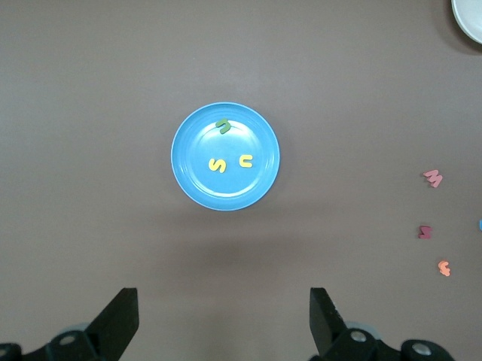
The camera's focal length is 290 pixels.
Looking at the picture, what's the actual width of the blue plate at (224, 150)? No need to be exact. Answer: 0.20 m
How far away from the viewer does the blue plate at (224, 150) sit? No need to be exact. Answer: 0.55 m
